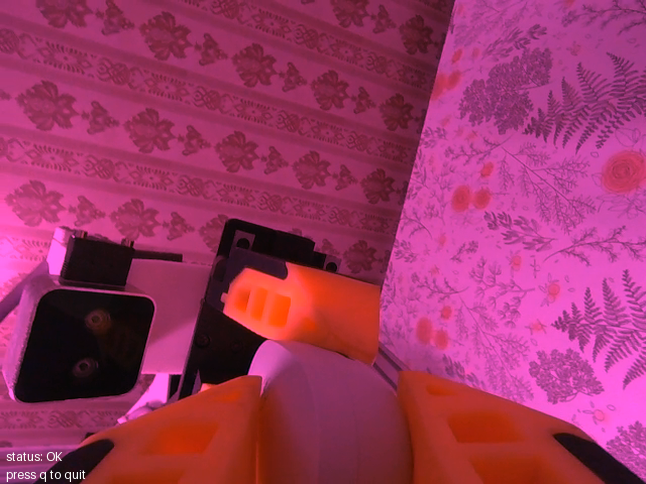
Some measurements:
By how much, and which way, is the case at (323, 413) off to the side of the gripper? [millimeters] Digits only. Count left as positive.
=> 2
